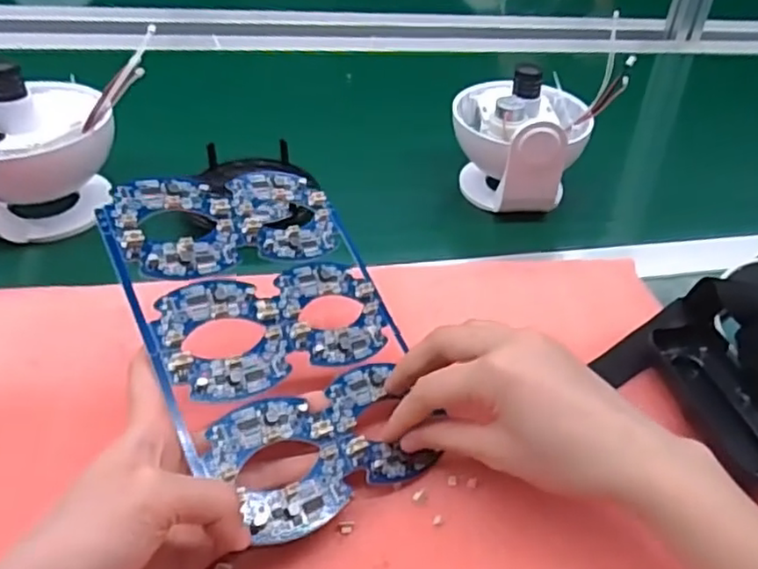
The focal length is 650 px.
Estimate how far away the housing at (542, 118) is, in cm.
56.6
